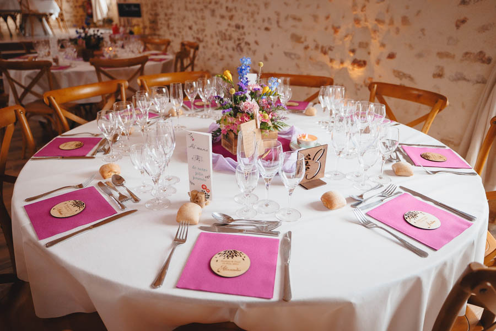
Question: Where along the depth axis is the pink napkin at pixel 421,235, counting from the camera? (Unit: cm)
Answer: 85.5cm

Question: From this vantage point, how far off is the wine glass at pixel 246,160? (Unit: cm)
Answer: 94.9cm

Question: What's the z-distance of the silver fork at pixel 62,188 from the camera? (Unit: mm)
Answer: 1036mm

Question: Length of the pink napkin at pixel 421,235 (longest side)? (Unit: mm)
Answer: 213mm

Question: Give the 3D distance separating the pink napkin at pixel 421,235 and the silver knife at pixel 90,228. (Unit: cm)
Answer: 71.9cm

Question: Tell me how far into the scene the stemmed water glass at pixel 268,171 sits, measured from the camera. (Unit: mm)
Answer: 959mm

